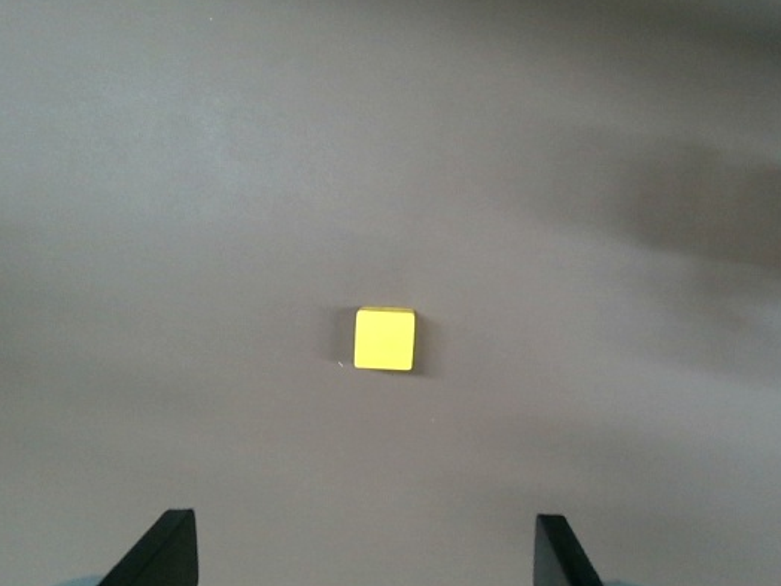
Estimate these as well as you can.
1. how far do the fingers have to go forward to get to the yellow block
About 13 inches
2. In camera terms, does the TCP go up or down to point at the yellow block?
Up
